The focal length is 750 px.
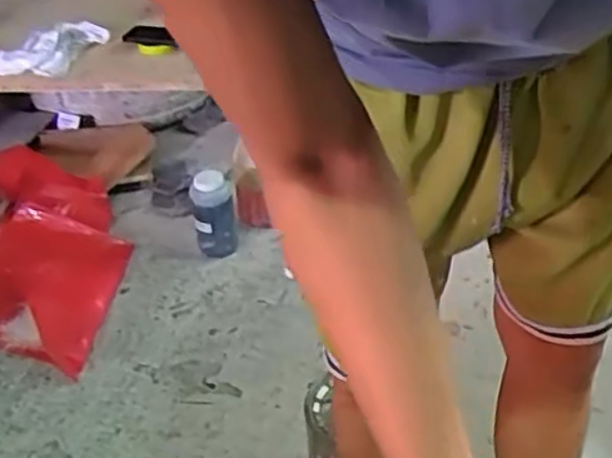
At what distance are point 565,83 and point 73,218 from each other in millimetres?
1403

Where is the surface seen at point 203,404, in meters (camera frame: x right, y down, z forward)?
(-0.181, 0.310, 1.310)

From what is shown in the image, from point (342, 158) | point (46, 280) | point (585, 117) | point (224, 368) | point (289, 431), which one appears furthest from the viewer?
point (46, 280)

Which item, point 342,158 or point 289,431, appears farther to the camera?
point 289,431

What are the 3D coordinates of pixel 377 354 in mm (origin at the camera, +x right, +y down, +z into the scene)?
(38, 67, 397)

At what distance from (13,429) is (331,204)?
3.430 feet

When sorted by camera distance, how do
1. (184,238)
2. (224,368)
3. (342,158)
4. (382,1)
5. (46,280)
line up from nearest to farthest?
(382,1) < (342,158) < (224,368) < (46,280) < (184,238)

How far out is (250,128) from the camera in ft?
1.193

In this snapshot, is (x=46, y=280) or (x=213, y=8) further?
(x=46, y=280)

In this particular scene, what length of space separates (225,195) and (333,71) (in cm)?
126.5

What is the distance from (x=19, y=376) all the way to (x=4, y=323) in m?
0.152

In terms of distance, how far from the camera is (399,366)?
39.5 centimetres

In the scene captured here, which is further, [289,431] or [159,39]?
[159,39]

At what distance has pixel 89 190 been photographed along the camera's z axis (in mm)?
1888

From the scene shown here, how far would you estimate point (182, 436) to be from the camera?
1.253 m

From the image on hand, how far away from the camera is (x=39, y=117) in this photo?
250.7cm

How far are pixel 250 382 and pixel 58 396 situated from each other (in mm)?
345

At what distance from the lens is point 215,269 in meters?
1.648

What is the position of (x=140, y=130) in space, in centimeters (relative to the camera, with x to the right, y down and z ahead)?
(-47.1, -27.9, 214.8)

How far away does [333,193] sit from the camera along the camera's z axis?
40.6 centimetres

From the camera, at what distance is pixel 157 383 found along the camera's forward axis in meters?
1.352

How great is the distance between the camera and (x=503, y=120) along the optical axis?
0.600 metres

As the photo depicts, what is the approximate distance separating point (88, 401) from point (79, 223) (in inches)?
22.25
